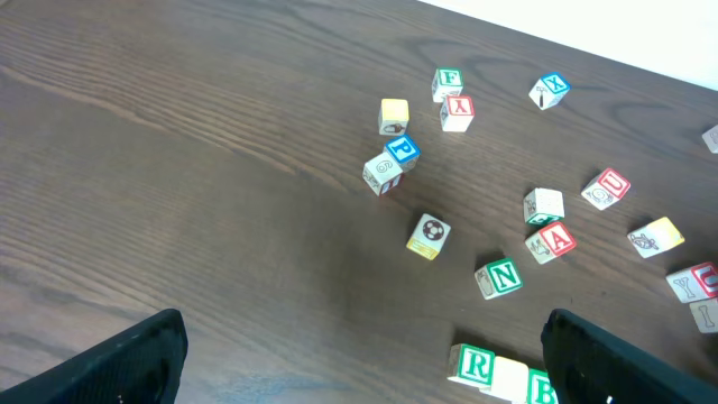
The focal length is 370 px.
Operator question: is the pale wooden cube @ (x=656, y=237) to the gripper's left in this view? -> no
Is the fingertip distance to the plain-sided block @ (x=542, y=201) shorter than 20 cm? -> no
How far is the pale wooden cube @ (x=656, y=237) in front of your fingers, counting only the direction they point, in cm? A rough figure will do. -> The pale wooden cube @ (x=656, y=237): 25 cm.
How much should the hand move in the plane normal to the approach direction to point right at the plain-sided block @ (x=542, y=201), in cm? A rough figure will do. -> Move 19 cm right and 10 cm down.
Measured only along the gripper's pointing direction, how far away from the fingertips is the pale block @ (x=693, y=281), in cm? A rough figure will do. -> Close to 22 cm.
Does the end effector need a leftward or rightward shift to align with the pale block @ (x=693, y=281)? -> Pretty sure it's right.
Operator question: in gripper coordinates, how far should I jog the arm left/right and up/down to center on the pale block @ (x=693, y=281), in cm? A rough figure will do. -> The gripper should go 33 cm right and 16 cm down.
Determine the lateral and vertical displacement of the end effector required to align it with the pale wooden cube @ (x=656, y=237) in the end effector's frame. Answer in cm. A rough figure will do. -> Shift 31 cm right and 13 cm down.
